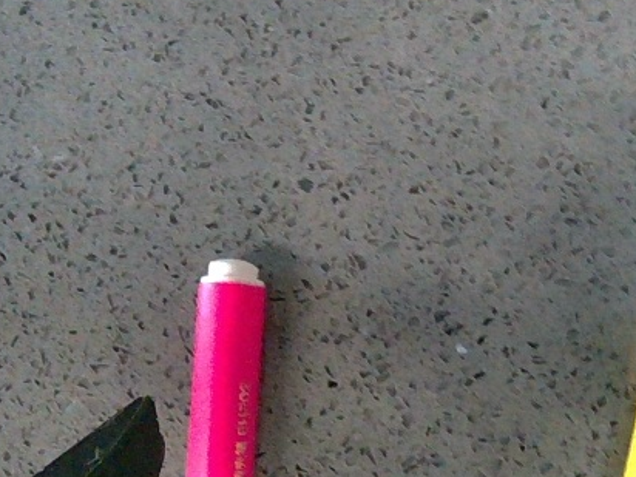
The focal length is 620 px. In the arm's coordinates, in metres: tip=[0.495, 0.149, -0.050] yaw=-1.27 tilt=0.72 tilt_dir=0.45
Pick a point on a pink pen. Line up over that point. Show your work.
Pink pen: at (230, 292)
Spot straight below the gripper: (409, 412)
Gap right in the picture ≈ -0.040 m
Gap up in the picture ≈ 0.027 m
Picture right, in the arm's axes = (cos(yaw), sin(yaw)) = (cos(-1.27), sin(-1.27)) = (0.296, -0.955)
Picture up, in the arm's axes = (-sin(yaw), cos(yaw)) = (0.955, 0.296)
Move = gap right · picture right + gap up · picture up = -0.040 · (0.296, -0.955) + 0.027 · (0.955, 0.296) = (0.014, 0.046) m
Target = tip + move = (0.495, 0.149) + (0.014, 0.046) = (0.509, 0.195) m
Length of the move = √(0.014² + 0.046²) = 0.048 m
Lined up already (within 0.02 m)? 0.048 ≥ 0.02, so no
